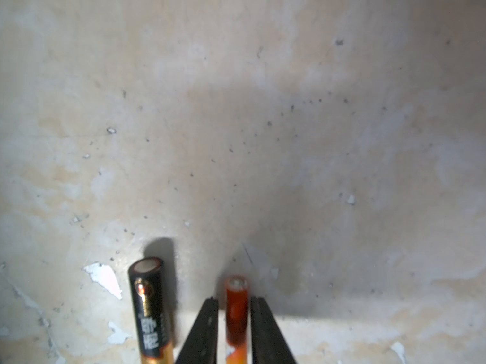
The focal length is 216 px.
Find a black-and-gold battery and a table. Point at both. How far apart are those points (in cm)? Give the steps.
Black-and-gold battery: pixel (151, 316), depth ≈ 8.7 cm
Table: pixel (343, 166), depth ≈ 8.6 cm
Offset across the image ≈ 9.5 cm
Depth offset = 8.7 - 8.6 = 0.1 cm
Straight-line distance = √(offset across the image² + depth offset²) = √(9.5² + 0.1²) = 9.5 cm
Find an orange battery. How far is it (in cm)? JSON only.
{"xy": [237, 319], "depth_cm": 8.9}
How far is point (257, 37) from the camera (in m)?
0.08
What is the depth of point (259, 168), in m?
0.09
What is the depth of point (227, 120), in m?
0.08
